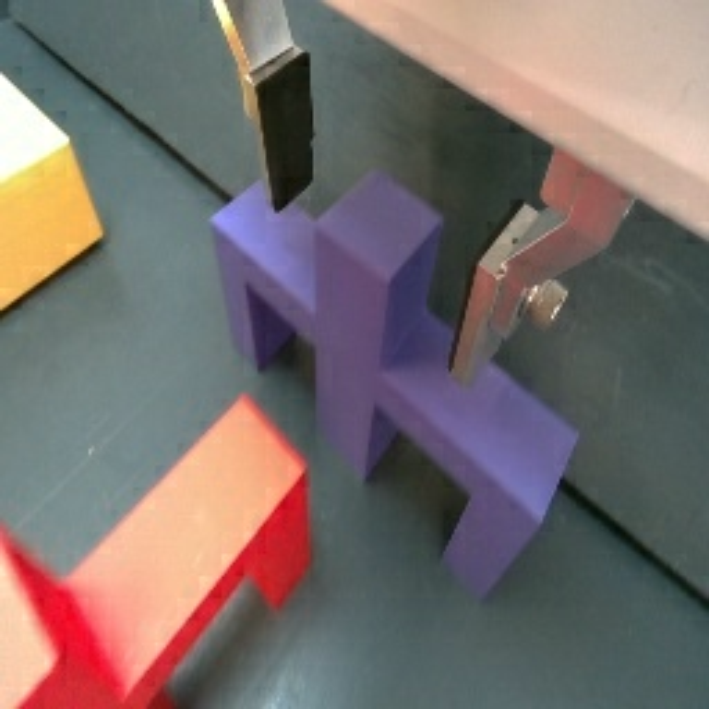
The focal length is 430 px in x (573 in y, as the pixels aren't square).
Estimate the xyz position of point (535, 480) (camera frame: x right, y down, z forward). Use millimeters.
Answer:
(59, 30, 135)

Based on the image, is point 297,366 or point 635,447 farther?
point 297,366

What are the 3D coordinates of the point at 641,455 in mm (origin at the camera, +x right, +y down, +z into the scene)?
(129, 33, 188)

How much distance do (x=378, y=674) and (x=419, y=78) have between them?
0.693 feet

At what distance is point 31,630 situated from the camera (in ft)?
0.261

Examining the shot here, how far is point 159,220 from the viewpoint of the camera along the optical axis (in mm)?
286

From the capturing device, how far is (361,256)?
13.1cm

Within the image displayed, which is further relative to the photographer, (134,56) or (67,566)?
(134,56)

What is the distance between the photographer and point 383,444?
20.5cm

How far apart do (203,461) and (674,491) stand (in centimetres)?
19.2

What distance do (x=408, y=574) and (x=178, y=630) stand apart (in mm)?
104

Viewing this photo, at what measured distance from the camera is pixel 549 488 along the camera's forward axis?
0.134 metres

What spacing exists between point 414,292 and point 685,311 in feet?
0.404

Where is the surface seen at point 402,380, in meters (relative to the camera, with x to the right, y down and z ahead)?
(0.020, 0.007, 0.153)

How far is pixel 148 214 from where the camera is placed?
288mm

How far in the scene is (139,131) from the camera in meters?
0.334

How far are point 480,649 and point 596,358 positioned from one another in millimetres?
108

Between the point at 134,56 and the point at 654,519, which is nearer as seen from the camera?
the point at 654,519

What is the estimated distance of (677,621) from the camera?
0.182 meters

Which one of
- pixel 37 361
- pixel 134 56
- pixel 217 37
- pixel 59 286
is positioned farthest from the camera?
pixel 134 56

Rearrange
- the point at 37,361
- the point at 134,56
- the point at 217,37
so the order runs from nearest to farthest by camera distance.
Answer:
1. the point at 37,361
2. the point at 217,37
3. the point at 134,56

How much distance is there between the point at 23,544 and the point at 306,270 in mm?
150

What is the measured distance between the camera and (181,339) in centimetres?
24.0
